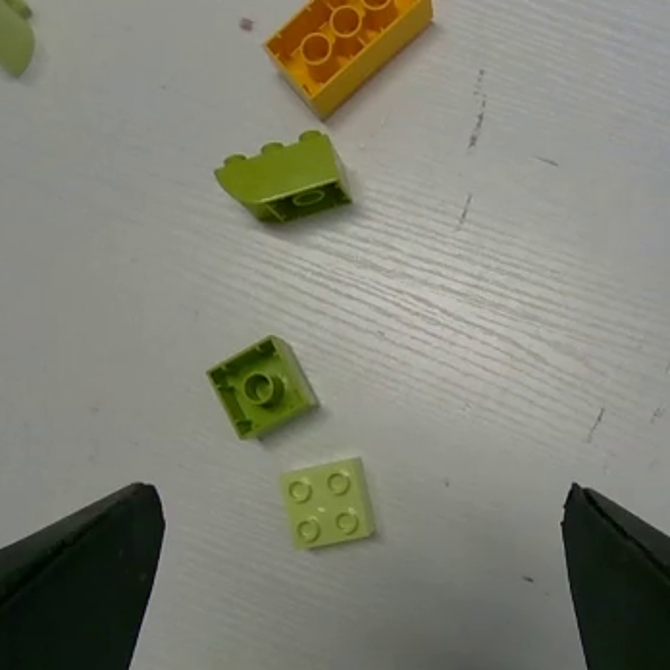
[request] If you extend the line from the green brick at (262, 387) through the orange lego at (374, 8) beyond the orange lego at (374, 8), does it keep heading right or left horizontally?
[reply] right
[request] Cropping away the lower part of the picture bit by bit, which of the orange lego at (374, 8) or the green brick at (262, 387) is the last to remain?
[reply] the orange lego
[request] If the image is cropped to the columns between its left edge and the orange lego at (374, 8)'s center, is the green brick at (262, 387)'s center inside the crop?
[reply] yes
